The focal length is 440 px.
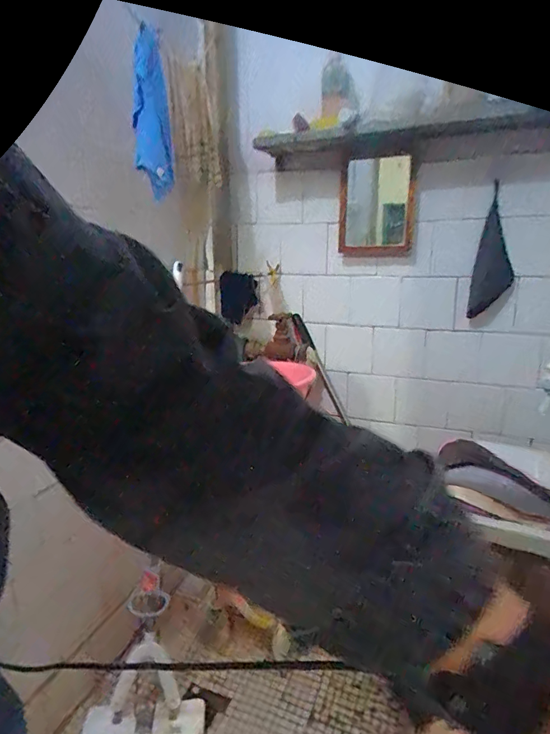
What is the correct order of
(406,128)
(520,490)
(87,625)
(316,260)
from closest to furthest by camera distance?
(520,490) → (406,128) → (87,625) → (316,260)

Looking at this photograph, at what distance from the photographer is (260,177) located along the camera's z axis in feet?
4.866

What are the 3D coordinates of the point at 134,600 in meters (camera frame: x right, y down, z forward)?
(-0.361, 0.598, 1.123)

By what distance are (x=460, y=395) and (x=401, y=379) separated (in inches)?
7.58

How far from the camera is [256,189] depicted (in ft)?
5.026

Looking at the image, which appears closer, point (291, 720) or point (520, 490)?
point (520, 490)

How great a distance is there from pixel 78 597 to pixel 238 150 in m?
1.438

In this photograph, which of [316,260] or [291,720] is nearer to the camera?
[291,720]

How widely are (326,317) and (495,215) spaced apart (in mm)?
593

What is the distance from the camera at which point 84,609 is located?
3.680ft

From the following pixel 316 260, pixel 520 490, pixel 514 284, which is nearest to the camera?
pixel 520 490

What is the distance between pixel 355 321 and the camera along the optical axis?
1492mm

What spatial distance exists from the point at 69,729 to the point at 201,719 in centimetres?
32.8

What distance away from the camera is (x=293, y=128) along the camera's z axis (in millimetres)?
1285

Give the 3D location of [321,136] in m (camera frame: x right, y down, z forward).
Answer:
(0.130, -0.640, 1.220)

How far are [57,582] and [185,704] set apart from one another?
0.460 m

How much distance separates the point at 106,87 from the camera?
0.964 m

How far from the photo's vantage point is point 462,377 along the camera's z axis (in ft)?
4.493

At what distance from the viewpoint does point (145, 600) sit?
3.683ft

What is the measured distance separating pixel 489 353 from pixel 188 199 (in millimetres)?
981

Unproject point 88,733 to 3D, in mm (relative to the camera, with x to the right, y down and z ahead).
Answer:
(-461, 908, 1085)

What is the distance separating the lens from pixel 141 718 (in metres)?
1.115

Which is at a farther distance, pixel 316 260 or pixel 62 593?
pixel 316 260
